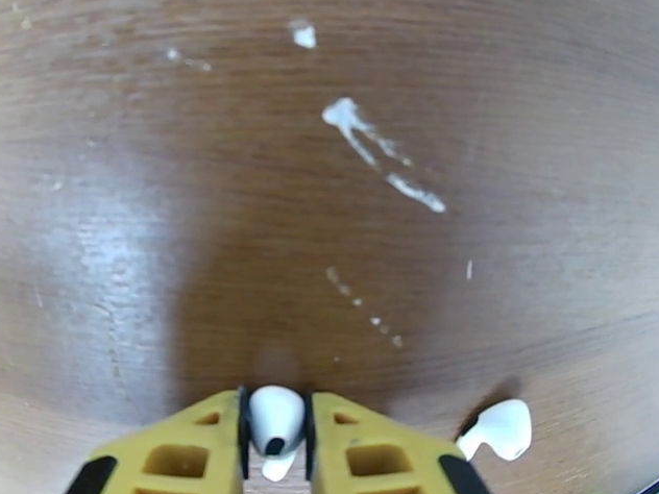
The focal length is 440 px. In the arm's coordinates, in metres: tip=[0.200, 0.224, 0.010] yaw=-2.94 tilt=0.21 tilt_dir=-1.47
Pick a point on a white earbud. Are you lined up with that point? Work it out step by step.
White earbud: pixel (504, 424)
Going straight down, the gripper lands at: (294, 409)
Offset right in the picture ~ 0.053 m
Offset up in the picture ~ -0.010 m
Picture right, in the arm's axes = (cos(yaw), sin(yaw)) = (cos(-2.94), sin(-2.94)) = (-0.980, -0.200)
Picture up, in the arm's axes = (-sin(yaw), cos(yaw)) = (0.200, -0.980)
Move = offset right * picture right + offset up * picture up = 0.053 * (-0.980, -0.200) + (-0.010) * (0.200, -0.980) = (-0.054, -0.001) m
Goal = tip + move = (0.200, 0.224) + (-0.054, -0.001) = (0.146, 0.223) m
Length of the move = sqrt((-0.054)**2 + (-0.001)**2) = 0.054 m
Lined up (within 0.02 m)? 0.054 >= 0.02, so no
